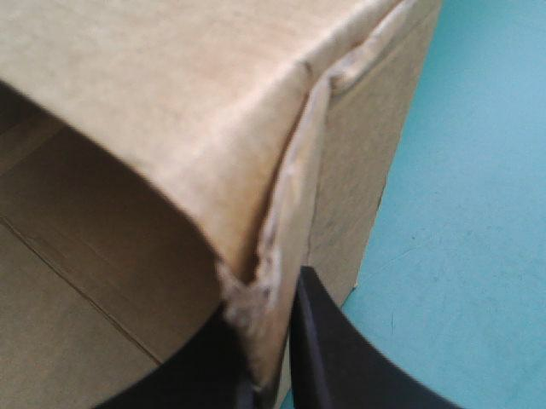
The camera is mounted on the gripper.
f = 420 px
farther from camera: the spot at pixel (330, 78) or the spot at pixel (173, 321)? That would be the spot at pixel (173, 321).
farther from camera: the spot at pixel (532, 72) or the spot at pixel (102, 279)? That would be the spot at pixel (532, 72).
Say the depth of the spot at pixel (130, 348). Report lengths in cm. About 22.3 cm from the camera.
